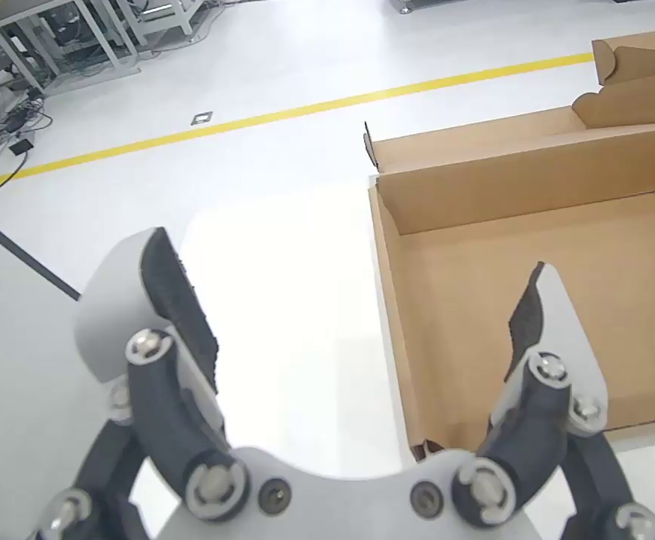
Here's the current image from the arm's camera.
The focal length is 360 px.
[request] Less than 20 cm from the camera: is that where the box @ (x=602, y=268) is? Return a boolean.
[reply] False
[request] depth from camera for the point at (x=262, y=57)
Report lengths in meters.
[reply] Depth: 2.534 m.
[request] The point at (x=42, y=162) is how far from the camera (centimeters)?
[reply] That's 229.0 cm.
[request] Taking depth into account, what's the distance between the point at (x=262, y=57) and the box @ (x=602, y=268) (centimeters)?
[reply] Around 282.4 cm, point to point.
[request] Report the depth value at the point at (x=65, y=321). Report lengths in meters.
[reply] I'd say 0.546 m.
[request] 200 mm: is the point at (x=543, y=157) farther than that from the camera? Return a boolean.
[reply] True
